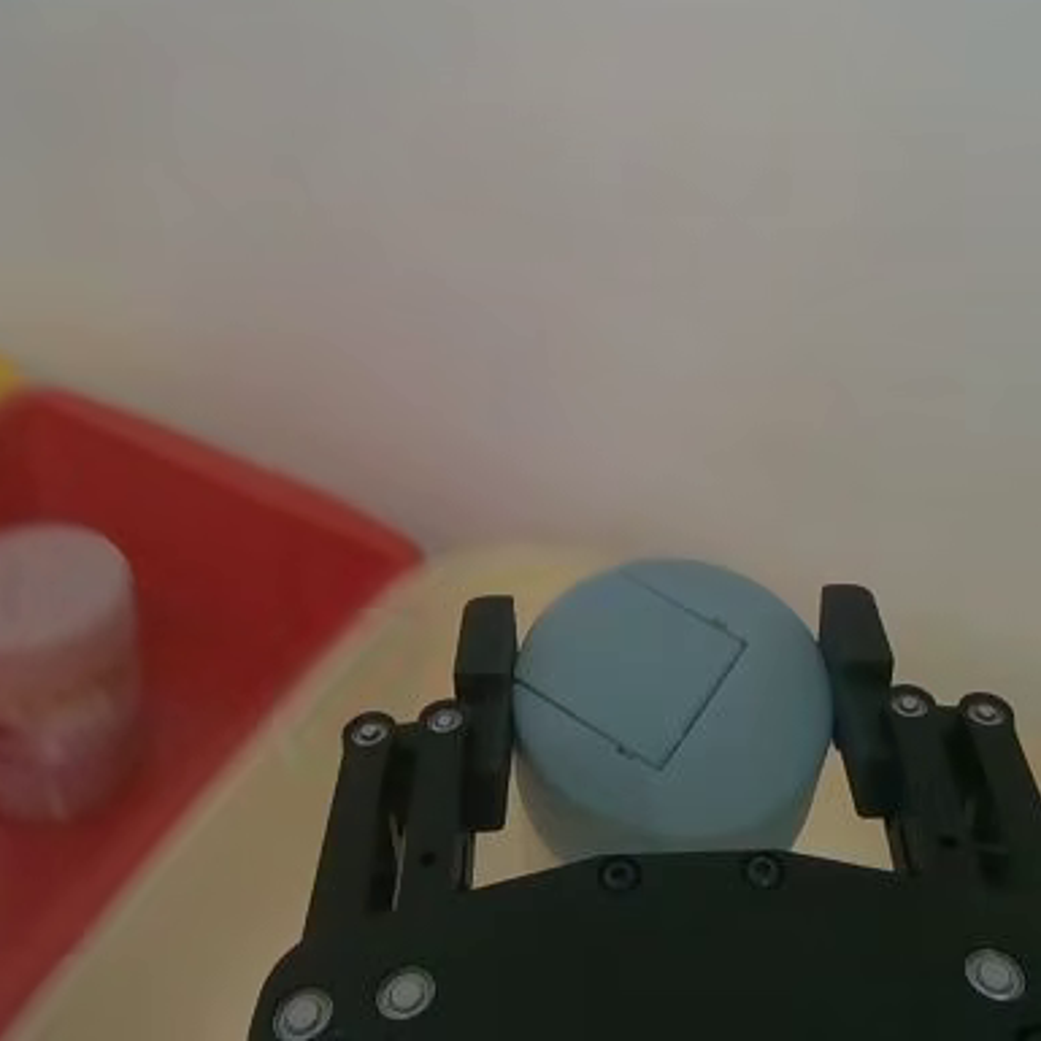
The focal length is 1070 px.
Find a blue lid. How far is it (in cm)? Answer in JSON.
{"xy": [647, 696], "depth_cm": 15.4}
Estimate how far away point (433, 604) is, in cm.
34.3
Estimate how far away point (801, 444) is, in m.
0.372
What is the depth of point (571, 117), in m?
0.352
